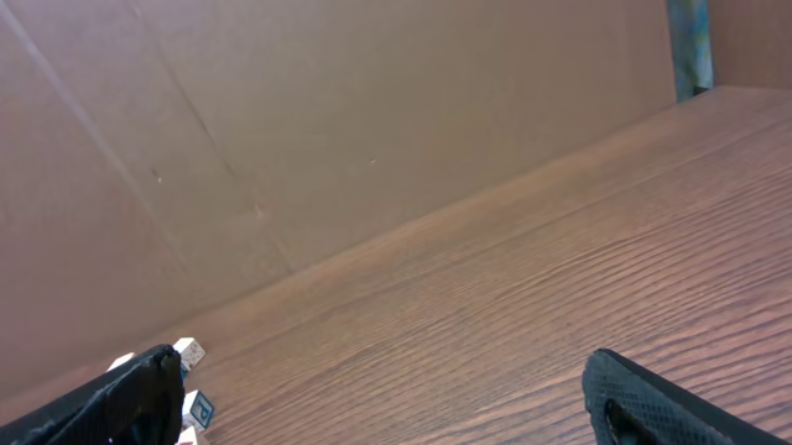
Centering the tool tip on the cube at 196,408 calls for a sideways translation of 19.9 cm to the left.
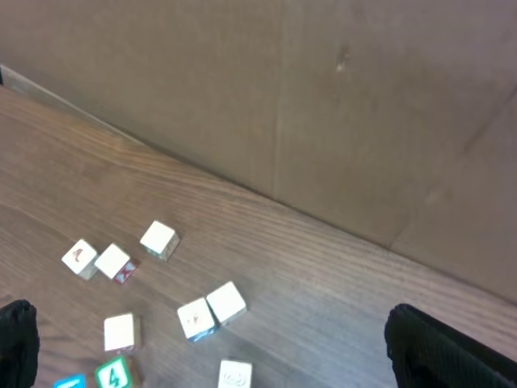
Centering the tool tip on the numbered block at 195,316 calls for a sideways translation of 2.6 cm to the left.
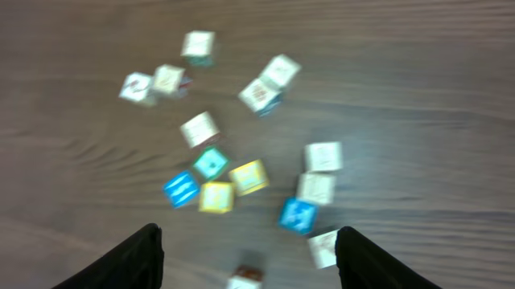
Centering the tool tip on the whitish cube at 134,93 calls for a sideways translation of 15.0 cm to the left.
